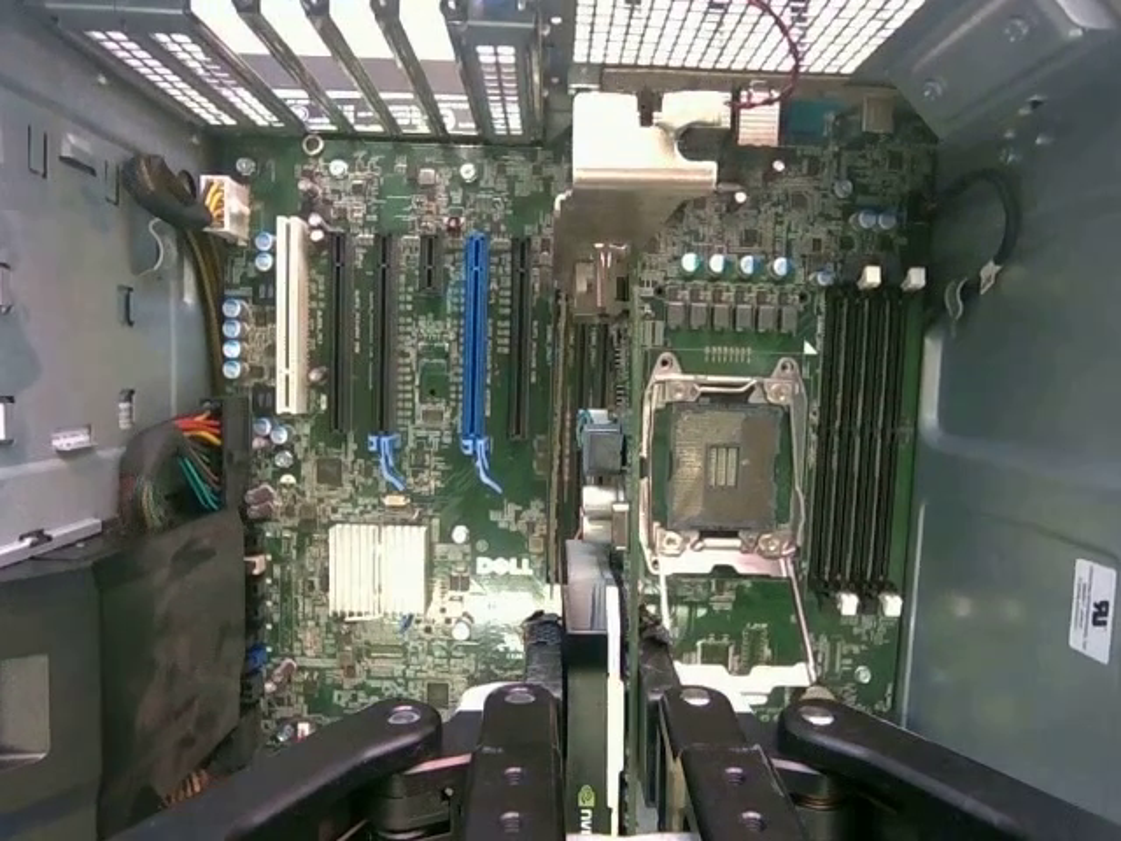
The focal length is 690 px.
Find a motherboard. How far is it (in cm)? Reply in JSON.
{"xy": [414, 372], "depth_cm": 31.7}
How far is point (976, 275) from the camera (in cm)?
28.4
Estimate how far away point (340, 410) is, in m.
0.31
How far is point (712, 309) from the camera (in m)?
0.31
